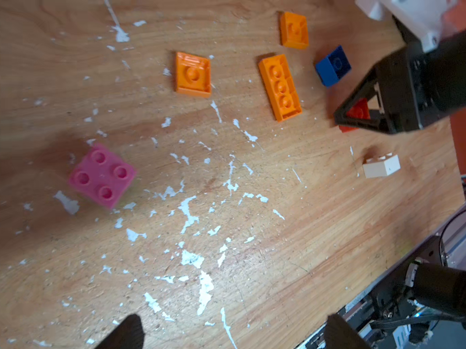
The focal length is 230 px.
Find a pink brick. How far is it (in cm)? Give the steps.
Pixel: (102, 176)
Endpoints: (88, 196), (116, 156)
Size in the image = sqrt((116 - 88)^2 + (196 - 156)^2) = 49 px
Physical size: about 3.2 cm
Depth = focal length * physical size / size in the image = 230 * 3.2 / 49 = 15.0 cm
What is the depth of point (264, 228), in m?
0.257
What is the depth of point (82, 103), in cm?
18.5
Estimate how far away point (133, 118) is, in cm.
20.2
